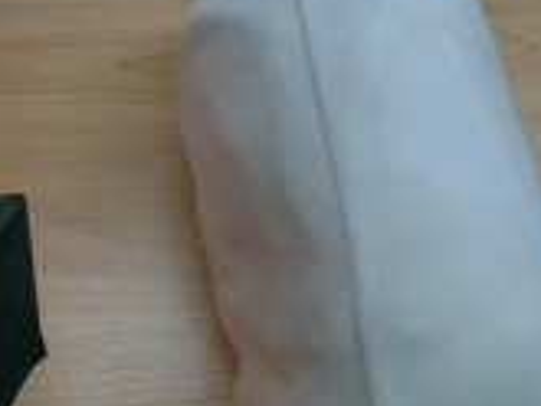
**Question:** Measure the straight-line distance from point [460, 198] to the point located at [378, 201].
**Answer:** ~1.6 cm

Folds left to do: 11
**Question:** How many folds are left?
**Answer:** There are 11 folds left to do.

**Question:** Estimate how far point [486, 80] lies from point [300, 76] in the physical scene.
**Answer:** ~4.3 cm

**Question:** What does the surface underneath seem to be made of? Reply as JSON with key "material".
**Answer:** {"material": "wood or wood-look laminate"}

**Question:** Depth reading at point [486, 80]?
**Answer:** ~15.9 cm

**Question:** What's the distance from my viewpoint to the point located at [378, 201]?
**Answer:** ~13.4 cm

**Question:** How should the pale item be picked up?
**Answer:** Pinch a fold and lift gently.

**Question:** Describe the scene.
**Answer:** A pale grey item that looks like folded cloth, with a seam line running down it, lies on a light brown surface with visible grain. A dark, angular shape pokes in at the left edge. The picture is rather blurry.

